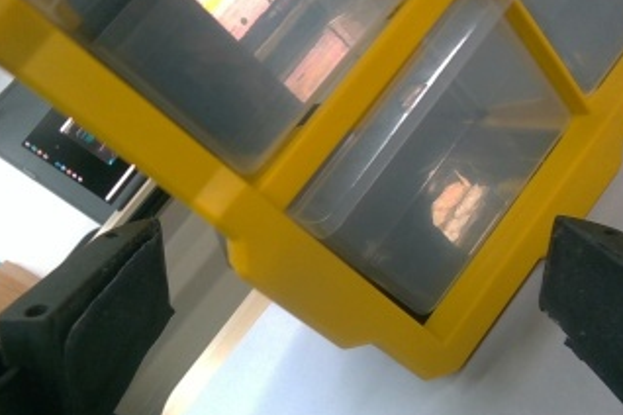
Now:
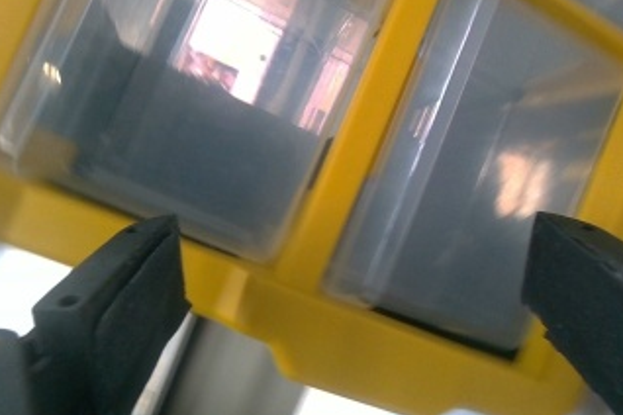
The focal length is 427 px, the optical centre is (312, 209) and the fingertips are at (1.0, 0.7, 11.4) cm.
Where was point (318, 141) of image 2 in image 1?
[304, 105]
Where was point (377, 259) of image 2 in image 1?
[339, 201]
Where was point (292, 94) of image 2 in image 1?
[282, 46]
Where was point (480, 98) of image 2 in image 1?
[449, 110]
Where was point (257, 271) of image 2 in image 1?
[238, 178]
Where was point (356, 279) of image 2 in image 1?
[319, 212]
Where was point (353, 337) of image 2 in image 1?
[304, 257]
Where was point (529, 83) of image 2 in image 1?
[494, 107]
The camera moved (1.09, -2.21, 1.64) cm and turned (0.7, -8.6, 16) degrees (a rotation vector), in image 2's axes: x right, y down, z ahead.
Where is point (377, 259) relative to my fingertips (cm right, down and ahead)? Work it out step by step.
Match in image 1: (339, 201)
Lens distortion: small
With the camera's turn undone = (339, 201) rotated by (-0.7, 8.6, -16) degrees = (401, 190)
Disparity in y = 190 - 259 = -69 px
Pixels from centre = 190 - 209 = -19 px
Depth = (focal length * move down - pixels from centre * move ahead) / disparity = (427 * (-2.21) - (-19) * 1.64) / (-69) = (-943.67 - (-31.16)) / (-69) = -912.51 / (-69) = 13.2 cm
Right of the camera = (x - centre x) * depth / focal length = (377 - 312) * 13.2 / 427 = 2.0 cm
Down from the camera = (y - centre y) * depth / focal length = (259 - 209) * 13.2 / 427 = 1.5 cm
Offset = (right, down, depth) - fingertips = (2.0, 1.5, 13.2) - (1.0, 0.7, 11.4) = (1.0, 0.8, 1.8) cm
Would the fingertips close on that exact spot? no
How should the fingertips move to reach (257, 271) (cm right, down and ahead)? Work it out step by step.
Match in image 1: (238, 178)
Lens distortion: small
With the camera's turn undone = (238, 178) rotated by (-0.7, 8.6, -16) degrees = (297, 196)
Disparity in y = 196 - 271 = -75 px
Pixels from centre = 196 - 209 = -13 px
Depth = (focal length * move down - pixels from centre * move ahead) / disparity = (427 * (-2.21) - (-13) * 1.64) / (-75) = (-943.67 - (-21.32)) / (-75) = -922.35 / (-75) = 12.3 cm
Right of the camera = (x - centre x) * depth / focal length = (257 - 312) * 12.3 / 427 = -1.6 cm
Down from the camera = (y - centre y) * depth / focal length = (271 - 209) * 12.3 / 427 = 1.8 cm
Offset = (right, down, depth) - fingertips = (-1.6, 1.8, 12.3) - (1.0, 0.7, 11.4) = (-2.6, 1.1, 0.9) cm
Would the fingertips close on that exact spot? maybe
